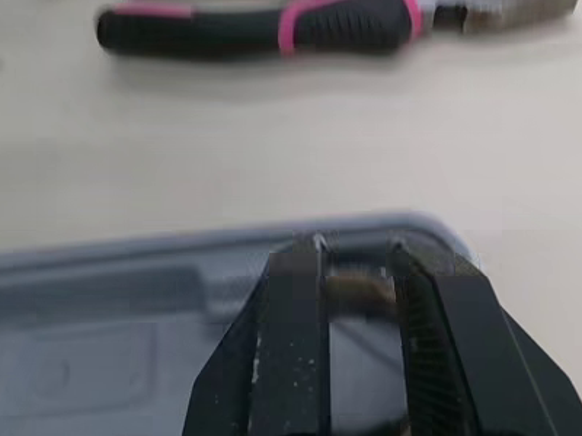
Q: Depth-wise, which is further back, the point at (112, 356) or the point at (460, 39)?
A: The point at (460, 39)
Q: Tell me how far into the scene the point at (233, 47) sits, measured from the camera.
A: 0.171m
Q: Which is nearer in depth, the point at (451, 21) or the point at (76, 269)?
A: The point at (76, 269)
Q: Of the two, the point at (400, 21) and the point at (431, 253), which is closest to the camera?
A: The point at (431, 253)
